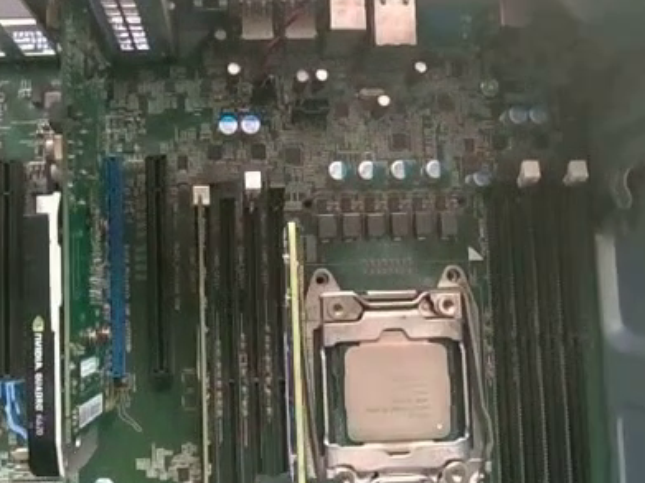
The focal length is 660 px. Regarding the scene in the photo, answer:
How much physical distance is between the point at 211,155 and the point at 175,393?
0.331 ft

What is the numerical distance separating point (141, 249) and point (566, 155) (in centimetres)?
18.9

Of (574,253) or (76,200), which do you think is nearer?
(76,200)

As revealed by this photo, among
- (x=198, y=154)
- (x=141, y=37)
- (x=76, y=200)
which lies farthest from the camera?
(x=198, y=154)

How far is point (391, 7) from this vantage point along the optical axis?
10.36 inches

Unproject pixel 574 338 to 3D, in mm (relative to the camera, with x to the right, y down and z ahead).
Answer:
(107, 42, 288)

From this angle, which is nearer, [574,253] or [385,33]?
[385,33]

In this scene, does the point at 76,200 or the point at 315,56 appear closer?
the point at 76,200

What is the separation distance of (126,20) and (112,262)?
94 mm

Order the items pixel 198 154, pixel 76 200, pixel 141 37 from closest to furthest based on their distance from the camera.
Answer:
pixel 76 200, pixel 141 37, pixel 198 154

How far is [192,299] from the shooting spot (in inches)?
10.56

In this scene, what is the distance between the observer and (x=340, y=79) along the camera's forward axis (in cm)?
28.8

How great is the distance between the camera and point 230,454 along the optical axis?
0.860 feet

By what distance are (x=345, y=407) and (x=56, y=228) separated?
136 millimetres

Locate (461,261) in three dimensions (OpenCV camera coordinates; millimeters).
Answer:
(59, 9, 287)

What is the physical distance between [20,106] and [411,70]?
0.552 ft

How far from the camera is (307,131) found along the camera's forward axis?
0.930 ft

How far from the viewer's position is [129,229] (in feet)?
0.882

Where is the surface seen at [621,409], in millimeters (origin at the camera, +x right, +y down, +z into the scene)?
(123, 70, 280)

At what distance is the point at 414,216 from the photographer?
282 mm

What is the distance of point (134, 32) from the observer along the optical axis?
24.7cm

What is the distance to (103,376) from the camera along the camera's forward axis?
23.7 cm

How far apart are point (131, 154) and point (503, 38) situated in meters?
0.168
